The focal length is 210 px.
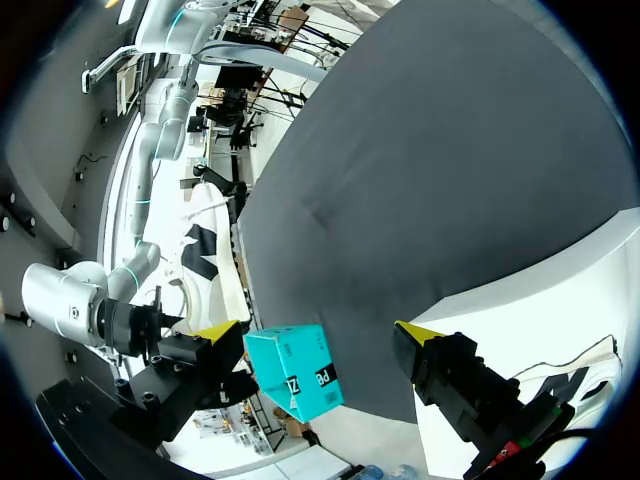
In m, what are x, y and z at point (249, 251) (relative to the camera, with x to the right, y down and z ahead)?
(-0.378, 0.035, 1.118)

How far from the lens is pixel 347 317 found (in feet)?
1.678

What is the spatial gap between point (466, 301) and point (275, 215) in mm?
722

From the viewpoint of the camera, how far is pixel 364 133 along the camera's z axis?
42.2 cm

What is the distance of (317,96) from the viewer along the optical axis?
546mm

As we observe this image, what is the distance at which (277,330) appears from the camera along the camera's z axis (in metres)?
0.689

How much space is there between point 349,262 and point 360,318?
0.138 m

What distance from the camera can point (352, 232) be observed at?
482 millimetres

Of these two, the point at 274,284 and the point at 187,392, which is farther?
the point at 274,284

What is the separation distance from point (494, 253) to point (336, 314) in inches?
16.40

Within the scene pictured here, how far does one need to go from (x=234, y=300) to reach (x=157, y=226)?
3602 millimetres

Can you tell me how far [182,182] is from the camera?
2796 millimetres

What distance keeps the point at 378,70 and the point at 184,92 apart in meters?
0.729

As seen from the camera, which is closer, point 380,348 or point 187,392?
point 187,392

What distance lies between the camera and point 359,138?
17.14 inches

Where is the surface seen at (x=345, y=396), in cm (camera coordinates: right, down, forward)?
(8.4, 47.0, 53.0)

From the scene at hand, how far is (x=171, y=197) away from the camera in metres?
3.045

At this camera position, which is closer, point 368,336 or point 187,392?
point 187,392

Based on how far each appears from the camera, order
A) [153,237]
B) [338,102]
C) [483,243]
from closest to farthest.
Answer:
[483,243] → [338,102] → [153,237]

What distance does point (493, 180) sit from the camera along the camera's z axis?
8.81 inches

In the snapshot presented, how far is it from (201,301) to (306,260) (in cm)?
41.9

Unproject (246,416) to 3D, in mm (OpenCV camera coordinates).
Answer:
(-1027, 2453, 2149)

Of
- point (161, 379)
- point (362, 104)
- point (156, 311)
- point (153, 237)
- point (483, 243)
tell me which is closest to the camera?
point (161, 379)
